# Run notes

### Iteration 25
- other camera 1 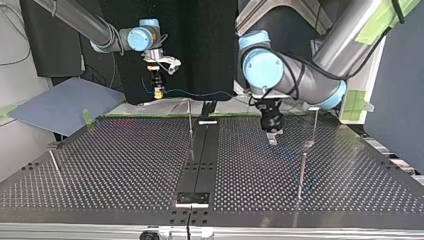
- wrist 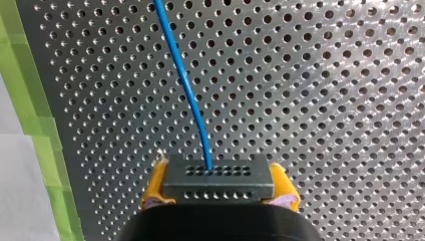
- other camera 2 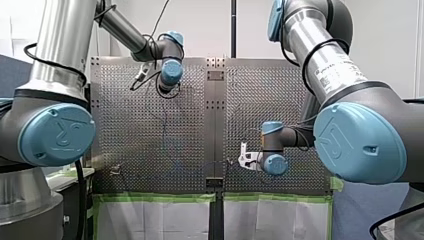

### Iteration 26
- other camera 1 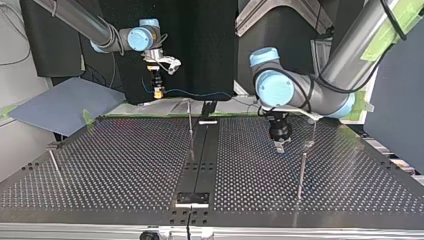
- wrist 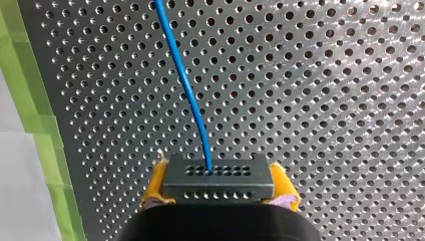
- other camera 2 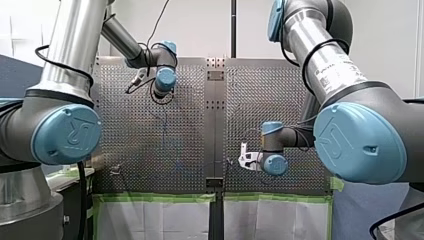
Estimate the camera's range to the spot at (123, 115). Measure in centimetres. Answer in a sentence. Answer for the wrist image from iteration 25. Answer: The camera's distance to the spot at (123, 115) comes out to 38.0 cm.
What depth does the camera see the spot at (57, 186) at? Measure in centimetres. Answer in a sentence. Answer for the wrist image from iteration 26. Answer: Relative to the camera, the spot at (57, 186) sits at a depth of 43.9 cm.
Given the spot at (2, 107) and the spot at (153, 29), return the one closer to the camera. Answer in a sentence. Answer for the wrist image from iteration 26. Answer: Between the spot at (2, 107) and the spot at (153, 29), the lens is nearest to the spot at (153, 29).
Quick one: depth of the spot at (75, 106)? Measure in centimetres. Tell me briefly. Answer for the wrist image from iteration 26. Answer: The depth of the spot at (75, 106) is 37.9 cm.
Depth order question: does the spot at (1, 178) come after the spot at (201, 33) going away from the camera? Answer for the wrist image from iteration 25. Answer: Yes
